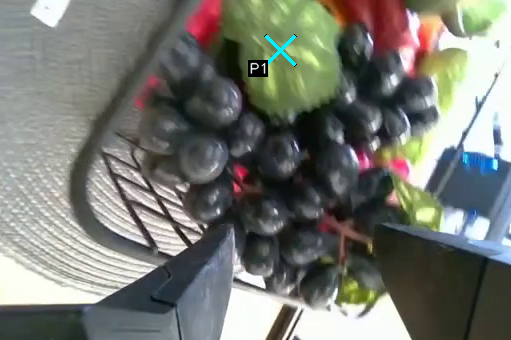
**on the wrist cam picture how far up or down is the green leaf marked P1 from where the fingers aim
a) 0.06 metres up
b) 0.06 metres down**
a)

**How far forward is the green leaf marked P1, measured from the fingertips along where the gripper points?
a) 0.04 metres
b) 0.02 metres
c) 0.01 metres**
a)

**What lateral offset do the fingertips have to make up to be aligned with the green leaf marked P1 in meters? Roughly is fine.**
0.01 metres to the left

